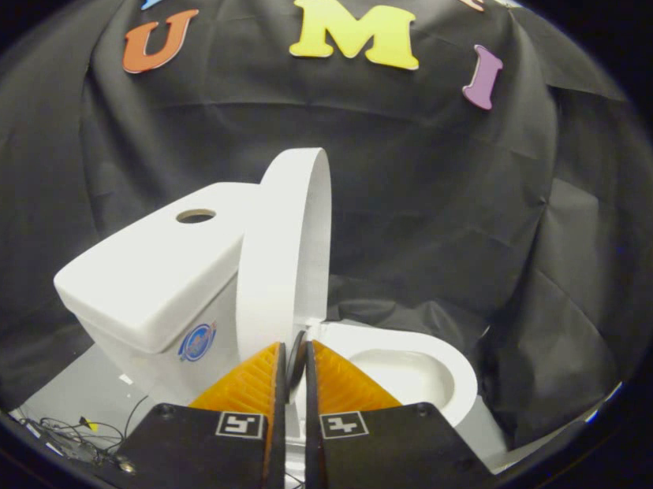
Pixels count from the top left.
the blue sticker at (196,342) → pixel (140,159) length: 856 mm
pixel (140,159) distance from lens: 678 mm
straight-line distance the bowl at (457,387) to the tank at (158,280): 582 mm
